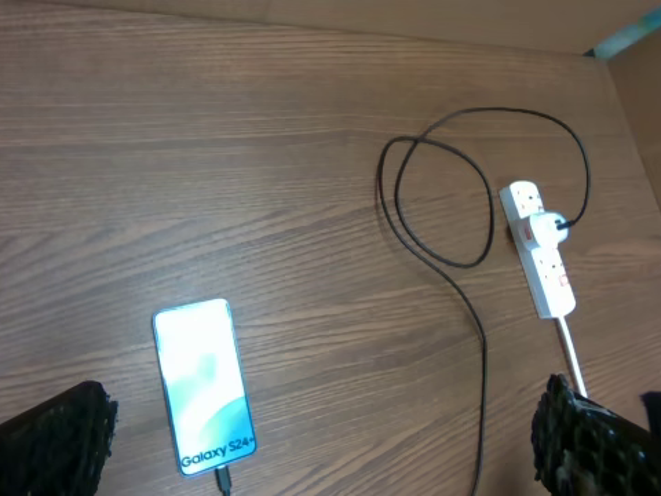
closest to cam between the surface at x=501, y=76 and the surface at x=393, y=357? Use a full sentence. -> In this photo, of the surface at x=501, y=76 and the surface at x=393, y=357, the one closer to the camera is the surface at x=393, y=357.
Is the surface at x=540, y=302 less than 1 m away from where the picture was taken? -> yes
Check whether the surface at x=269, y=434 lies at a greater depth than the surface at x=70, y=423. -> yes
